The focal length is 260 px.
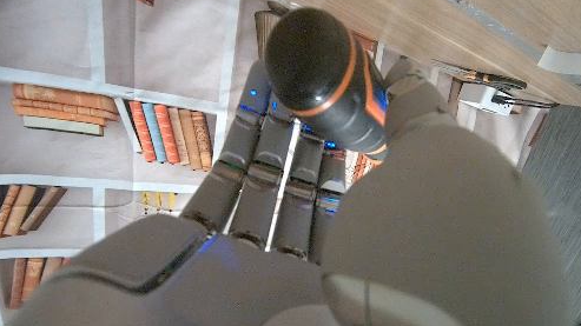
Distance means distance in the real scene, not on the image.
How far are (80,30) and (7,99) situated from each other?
14.7 cm

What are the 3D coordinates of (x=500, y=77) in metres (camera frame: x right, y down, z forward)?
(0.452, -0.169, 0.563)

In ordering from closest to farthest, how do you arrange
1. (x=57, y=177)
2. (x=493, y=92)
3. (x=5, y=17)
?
(x=5, y=17)
(x=57, y=177)
(x=493, y=92)

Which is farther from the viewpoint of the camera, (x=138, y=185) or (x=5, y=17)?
(x=138, y=185)

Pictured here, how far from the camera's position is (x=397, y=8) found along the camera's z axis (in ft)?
1.289

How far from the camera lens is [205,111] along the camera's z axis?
511 millimetres

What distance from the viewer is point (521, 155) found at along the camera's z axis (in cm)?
84.0

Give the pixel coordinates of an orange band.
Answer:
[350, 70]

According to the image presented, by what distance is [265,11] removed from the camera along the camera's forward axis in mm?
497

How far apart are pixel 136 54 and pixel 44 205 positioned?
29.9 cm

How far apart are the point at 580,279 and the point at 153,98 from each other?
205.7cm

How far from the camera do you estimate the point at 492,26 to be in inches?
13.78

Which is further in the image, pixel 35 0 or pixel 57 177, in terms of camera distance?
pixel 57 177

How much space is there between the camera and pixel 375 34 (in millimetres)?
545

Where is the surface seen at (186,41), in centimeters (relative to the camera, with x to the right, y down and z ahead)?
(-17.2, -18.6, 47.1)

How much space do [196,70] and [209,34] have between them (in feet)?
0.193

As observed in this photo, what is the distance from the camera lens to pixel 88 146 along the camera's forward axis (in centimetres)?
47.4

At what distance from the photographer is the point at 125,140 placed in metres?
0.487
